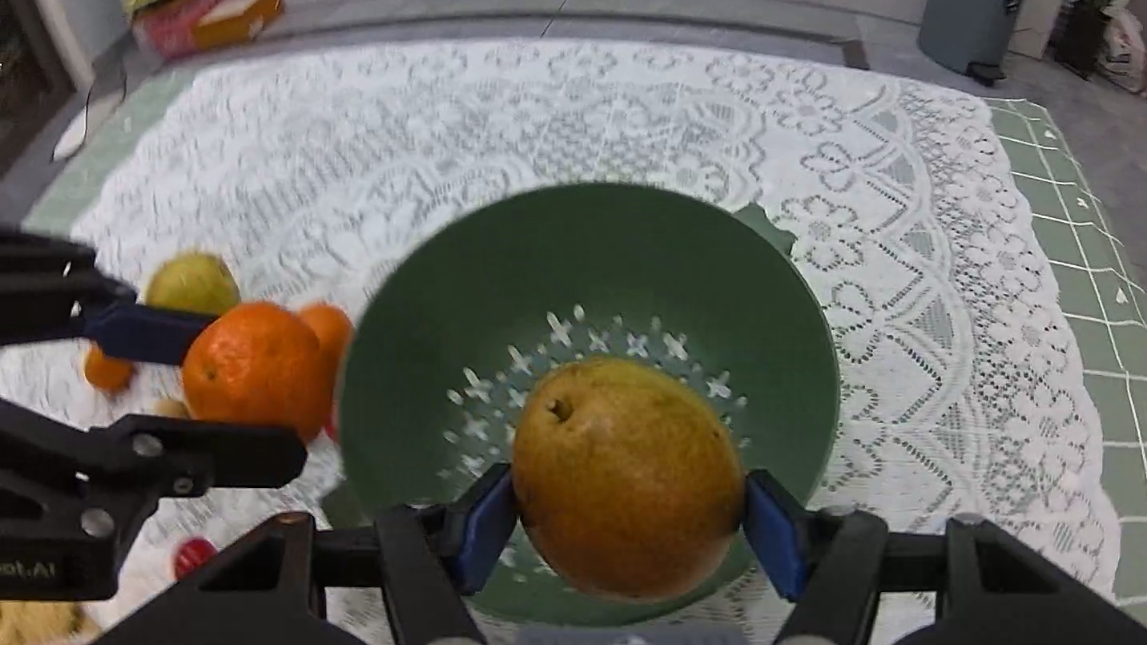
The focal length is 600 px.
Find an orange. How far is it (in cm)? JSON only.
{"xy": [253, 372], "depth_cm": 13.3}
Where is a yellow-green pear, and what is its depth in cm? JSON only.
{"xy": [195, 284], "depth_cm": 29.6}
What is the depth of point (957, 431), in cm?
28.9
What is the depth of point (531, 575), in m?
0.25
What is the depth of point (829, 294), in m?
0.34
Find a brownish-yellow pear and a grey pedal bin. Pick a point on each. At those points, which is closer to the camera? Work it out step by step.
Brownish-yellow pear: at (627, 477), depth ≈ 12.0 cm
Grey pedal bin: at (982, 3), depth ≈ 111.6 cm
Comparison: 12.0 < 111.6
Closer: brownish-yellow pear
